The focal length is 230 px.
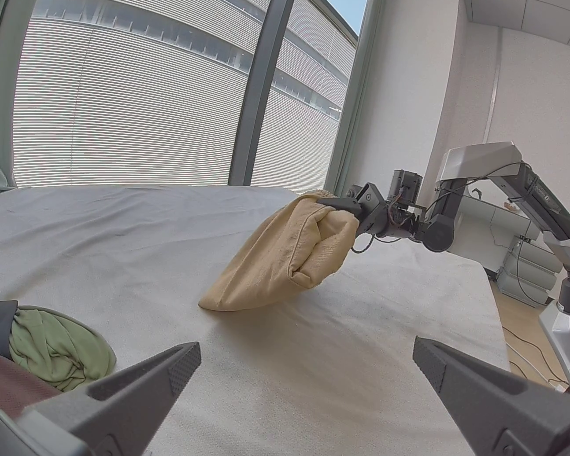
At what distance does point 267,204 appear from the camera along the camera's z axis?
3.663 feet

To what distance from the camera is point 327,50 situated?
5.531 ft

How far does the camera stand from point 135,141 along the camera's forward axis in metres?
1.02

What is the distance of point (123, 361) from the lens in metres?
0.22

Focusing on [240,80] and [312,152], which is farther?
[312,152]

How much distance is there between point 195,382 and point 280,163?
1.69m

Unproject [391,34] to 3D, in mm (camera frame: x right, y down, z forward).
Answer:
(1026, -1944, 1699)

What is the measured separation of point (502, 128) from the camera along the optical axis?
1758 millimetres

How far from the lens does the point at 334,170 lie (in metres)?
2.13

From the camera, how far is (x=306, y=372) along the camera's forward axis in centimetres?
27.3

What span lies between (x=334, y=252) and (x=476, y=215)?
2639 millimetres

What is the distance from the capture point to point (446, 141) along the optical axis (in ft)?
6.83

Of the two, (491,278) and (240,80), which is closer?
(240,80)

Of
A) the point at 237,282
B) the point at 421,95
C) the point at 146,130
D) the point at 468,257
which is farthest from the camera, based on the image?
the point at 468,257

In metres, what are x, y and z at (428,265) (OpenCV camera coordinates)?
(0.534, 0.141, 0.748)

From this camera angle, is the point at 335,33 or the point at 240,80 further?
the point at 335,33

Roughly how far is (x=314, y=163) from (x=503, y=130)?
87.84 inches

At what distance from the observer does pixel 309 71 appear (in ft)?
5.34

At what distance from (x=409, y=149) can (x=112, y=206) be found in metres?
2.16

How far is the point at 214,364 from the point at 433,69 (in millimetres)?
2532

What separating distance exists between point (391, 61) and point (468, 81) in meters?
1.11

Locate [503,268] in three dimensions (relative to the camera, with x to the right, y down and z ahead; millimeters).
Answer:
(2279, 428, 1751)

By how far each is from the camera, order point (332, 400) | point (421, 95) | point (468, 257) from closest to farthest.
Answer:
point (332, 400) → point (421, 95) → point (468, 257)
